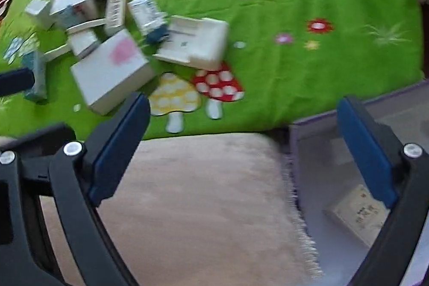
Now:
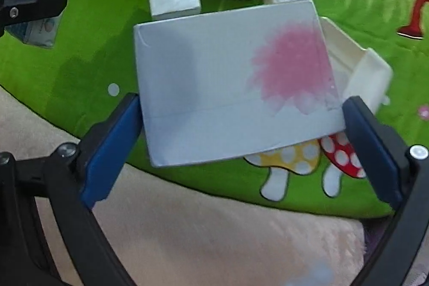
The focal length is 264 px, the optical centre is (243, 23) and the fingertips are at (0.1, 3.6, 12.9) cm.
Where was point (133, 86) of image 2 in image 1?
[83, 100]
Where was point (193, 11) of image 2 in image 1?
[94, 47]
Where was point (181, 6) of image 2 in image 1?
[85, 47]
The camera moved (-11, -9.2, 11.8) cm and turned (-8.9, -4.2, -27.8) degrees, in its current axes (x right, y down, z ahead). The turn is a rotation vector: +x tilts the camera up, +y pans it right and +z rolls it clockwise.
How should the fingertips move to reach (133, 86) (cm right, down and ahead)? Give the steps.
Same point in image 1: (83, 100)
Lens distortion: large, but it has little effect on this depth
With the camera's turn undone = (83, 100) rotated by (8.9, 4.2, 27.8) degrees = (102, -17)
Parallax in y = -17 - 86 = -103 px
Pixels from centre = -17 - 23 = -40 px
Depth = (focal length · move down - pixels from centre · move ahead) / parallax = (264 · (-9.2) - (-40) · 11.8) / (-103) = (-2428.8 - (-472)) / (-103) = -1956.8 / (-103) = 19.0 cm
Right of the camera ≈ -8.7 cm
Down from the camera ≈ 4.9 cm
From the fingertips = (right, down, depth) - fingertips = (-8.7, 4.9, 19.0) - (0.1, 3.6, 12.9) = (-8.8, 1.3, 6.1) cm
Between the fingers? no
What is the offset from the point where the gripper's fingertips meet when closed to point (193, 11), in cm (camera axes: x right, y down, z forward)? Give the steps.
Same point in image 1: (94, 47)
Lens distortion: too large to triangulate
Depth ≈ 17.1 cm
Right of the camera = (x - centre x) · depth / focal length = (193 - 243) · 17.1 / 264 = -3.2 cm
Down from the camera = (y - centre y) · depth / focal length = (11 - 23) · 17.1 / 264 = -0.8 cm
From the fingertips = (right, down, depth) - fingertips = (-3.2, -0.8, 17.1) - (0.1, 3.6, 12.9) = (-3.3, -4.4, 4.2) cm
Between the fingers? no
